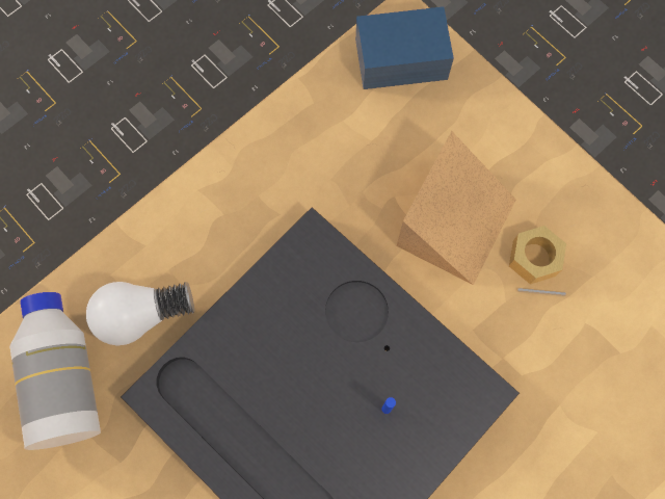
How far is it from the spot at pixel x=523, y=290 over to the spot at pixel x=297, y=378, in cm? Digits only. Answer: 19
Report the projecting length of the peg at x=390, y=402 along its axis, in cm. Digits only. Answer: 5
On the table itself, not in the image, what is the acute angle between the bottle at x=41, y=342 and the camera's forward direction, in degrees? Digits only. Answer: 15
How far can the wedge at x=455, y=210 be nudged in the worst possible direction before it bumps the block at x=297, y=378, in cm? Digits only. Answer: 3
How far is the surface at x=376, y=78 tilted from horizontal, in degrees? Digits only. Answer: 90
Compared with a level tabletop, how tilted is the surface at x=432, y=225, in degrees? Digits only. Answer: 43
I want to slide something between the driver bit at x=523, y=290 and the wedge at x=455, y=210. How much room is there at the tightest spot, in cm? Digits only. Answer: 3
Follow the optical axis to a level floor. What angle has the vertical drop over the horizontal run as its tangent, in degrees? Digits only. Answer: 73
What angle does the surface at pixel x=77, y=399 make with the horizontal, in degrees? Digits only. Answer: 48
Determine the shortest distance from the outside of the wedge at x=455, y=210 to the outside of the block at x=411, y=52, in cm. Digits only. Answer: 8
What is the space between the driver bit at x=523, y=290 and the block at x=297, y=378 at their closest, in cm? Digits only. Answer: 7
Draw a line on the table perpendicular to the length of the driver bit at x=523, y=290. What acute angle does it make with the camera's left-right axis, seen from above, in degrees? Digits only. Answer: 85
